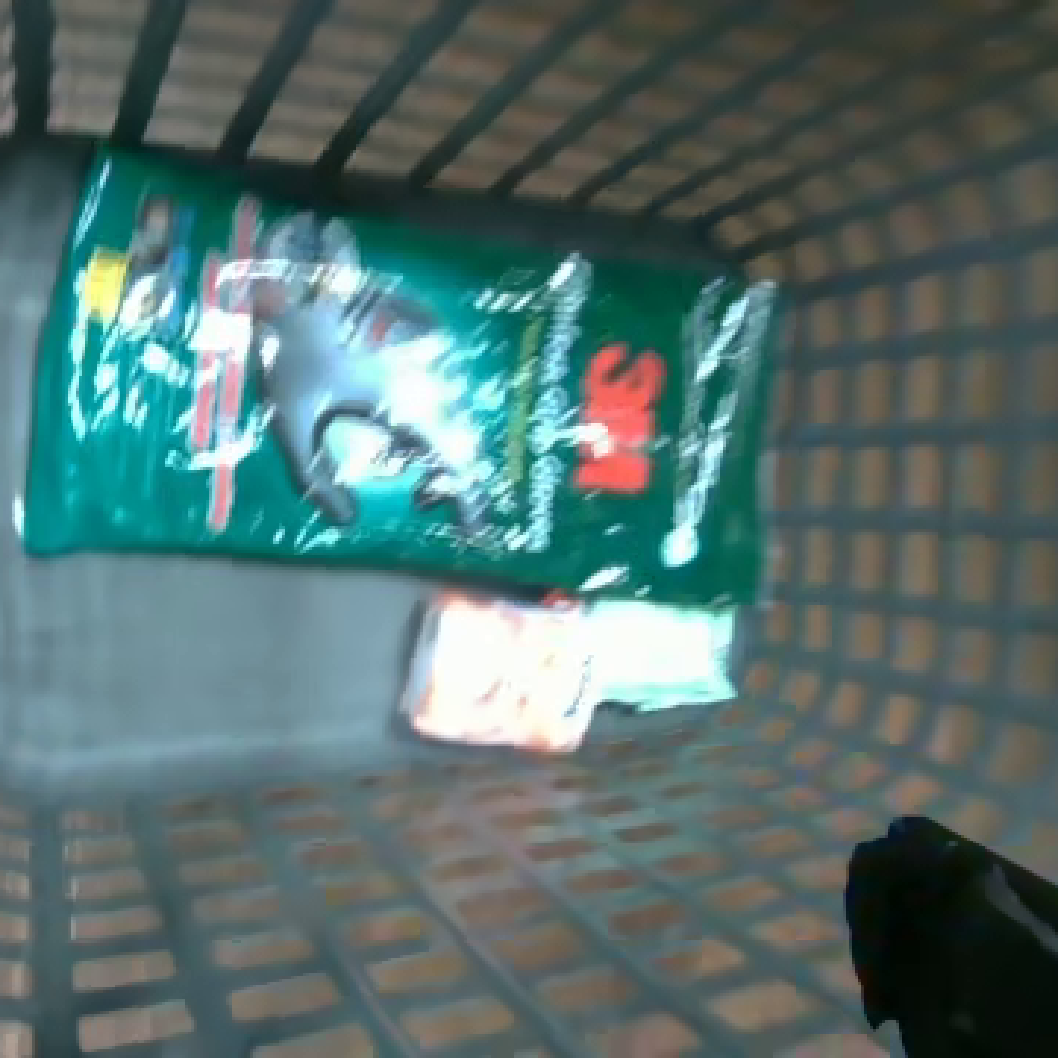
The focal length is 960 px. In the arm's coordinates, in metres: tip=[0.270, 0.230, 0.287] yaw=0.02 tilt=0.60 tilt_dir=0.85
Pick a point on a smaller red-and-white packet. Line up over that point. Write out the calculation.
Smaller red-and-white packet: pixel (551, 662)
Where the gripper would land: (97, 605)
Gap right in the picture ≈ 0.176 m
Gap up in the picture ≈ -0.026 m
Picture right, in the arm's axes = (cos(yaw), sin(yaw)) = (cos(0.02), sin(0.02)) = (1.000, 0.020)
Picture up, in the arm's axes = (-sin(yaw), cos(yaw)) = (-0.020, 1.000)
Move = gap right * picture right + gap up * picture up = 0.176 * (1.000, 0.020) + (-0.026) * (-0.020, 1.000) = (0.177, -0.022) m
Target = tip + move = (0.270, 0.230) + (0.177, -0.022) = (0.447, 0.208) m
Distance to move = sqrt(0.177^2 + (-0.022)^2) = 0.178 m
Lined up before the move (within 0.02 m)? 0.178 >= 0.02, so no
